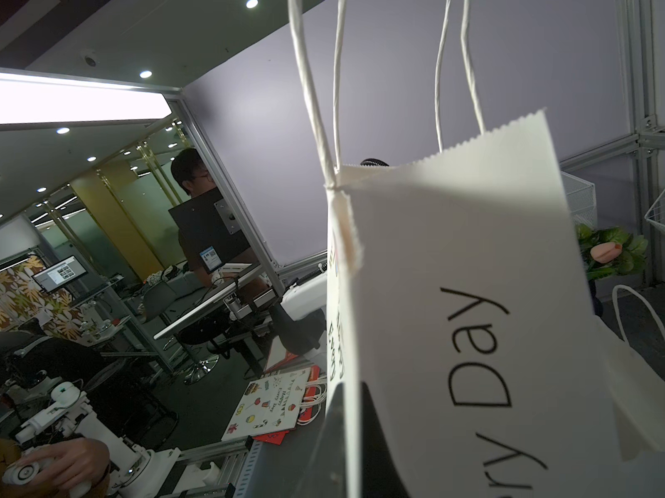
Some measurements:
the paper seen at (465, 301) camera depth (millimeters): 91
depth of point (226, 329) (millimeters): 1628
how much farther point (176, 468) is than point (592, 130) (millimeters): 316
